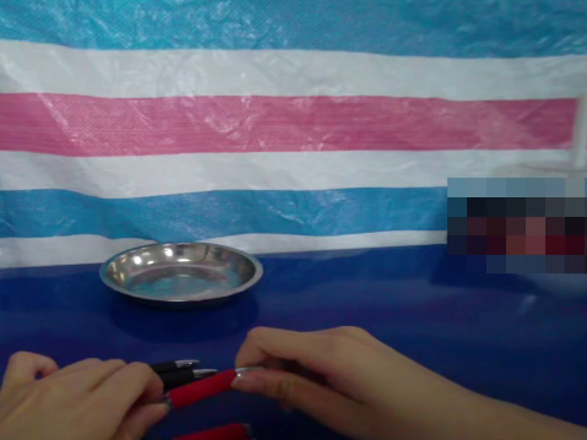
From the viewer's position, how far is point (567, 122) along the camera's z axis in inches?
23.93

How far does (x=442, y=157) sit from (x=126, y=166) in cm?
37.1

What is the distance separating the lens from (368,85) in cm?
48.9

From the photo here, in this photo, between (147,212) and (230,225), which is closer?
(147,212)

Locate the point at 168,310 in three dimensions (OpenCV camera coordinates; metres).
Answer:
(-0.110, 0.109, 0.342)

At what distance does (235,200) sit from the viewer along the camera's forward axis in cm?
47.4

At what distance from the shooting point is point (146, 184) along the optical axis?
0.401 meters

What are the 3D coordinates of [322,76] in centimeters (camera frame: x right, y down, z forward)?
(2.3, -19.2, 46.2)

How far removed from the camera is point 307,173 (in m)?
0.492

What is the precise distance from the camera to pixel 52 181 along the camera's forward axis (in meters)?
0.380

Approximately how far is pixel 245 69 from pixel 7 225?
1.120ft

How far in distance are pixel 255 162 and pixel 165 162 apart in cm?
10.1

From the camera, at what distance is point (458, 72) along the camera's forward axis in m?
0.539

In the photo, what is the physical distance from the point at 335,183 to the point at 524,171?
0.718 ft

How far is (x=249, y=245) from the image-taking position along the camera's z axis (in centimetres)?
50.9

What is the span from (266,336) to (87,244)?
33.6 cm

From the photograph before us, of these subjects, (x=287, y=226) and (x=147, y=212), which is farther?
(x=287, y=226)

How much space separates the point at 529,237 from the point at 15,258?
76.3 cm

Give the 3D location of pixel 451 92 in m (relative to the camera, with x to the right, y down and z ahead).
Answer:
(0.161, -0.183, 0.541)

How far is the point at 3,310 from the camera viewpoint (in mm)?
419

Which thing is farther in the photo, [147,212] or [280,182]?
[280,182]
